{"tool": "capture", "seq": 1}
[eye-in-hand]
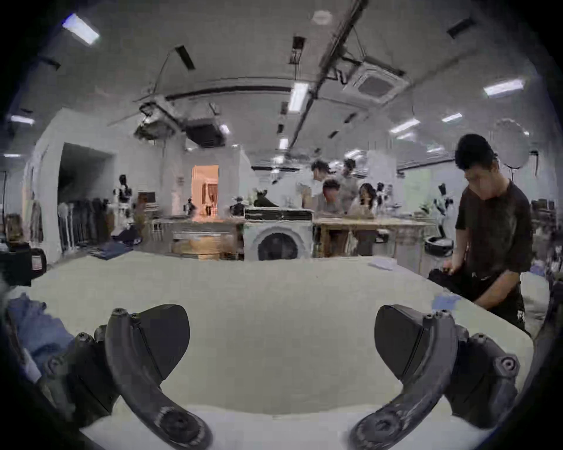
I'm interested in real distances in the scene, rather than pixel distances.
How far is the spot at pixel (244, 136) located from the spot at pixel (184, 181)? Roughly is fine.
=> 4.2 m
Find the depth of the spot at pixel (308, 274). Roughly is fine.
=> 0.7 m
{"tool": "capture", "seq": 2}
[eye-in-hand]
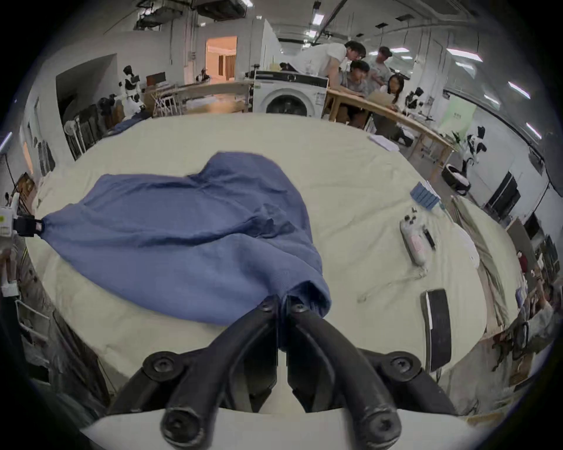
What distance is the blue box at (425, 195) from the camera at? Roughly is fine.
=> 0.4 m
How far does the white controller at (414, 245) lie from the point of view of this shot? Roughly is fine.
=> 0.3 m
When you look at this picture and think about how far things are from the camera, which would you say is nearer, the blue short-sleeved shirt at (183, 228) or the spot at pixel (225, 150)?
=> The blue short-sleeved shirt at (183, 228)
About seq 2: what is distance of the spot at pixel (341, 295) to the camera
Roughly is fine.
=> 0.2 m
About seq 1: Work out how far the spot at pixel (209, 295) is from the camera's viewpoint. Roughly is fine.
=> 0.5 m
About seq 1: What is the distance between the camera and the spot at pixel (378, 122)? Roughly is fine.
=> 5.3 m
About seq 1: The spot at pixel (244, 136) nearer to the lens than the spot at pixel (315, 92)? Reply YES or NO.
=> NO
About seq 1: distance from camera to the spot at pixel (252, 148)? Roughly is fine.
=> 8.1 m
